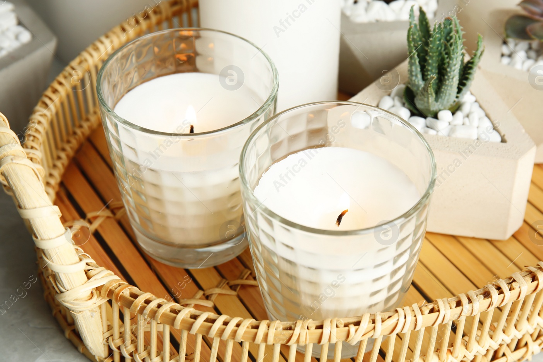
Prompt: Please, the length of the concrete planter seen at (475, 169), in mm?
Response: approximately 95 millimeters

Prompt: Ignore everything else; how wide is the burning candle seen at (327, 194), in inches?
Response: approximately 2.9 inches

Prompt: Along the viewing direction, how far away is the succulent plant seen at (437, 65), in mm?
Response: approximately 461 millimeters

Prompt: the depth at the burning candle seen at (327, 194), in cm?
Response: approximately 41.0 centimeters

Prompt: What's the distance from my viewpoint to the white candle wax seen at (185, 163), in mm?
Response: approximately 406 millimeters

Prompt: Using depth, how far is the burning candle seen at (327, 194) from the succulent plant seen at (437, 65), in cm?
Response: approximately 9.4 centimeters

